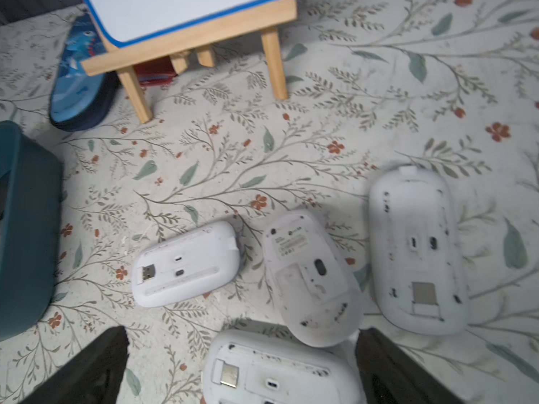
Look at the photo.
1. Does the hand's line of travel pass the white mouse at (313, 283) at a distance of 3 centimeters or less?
Nope
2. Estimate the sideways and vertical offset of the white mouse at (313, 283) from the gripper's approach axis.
The gripper should go 4.9 centimeters right and 4.0 centimeters down.
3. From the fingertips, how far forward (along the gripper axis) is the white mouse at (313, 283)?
7.1 centimeters in the pointing direction.
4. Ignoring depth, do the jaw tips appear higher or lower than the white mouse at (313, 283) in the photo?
The jaw tips are lower in the photo.
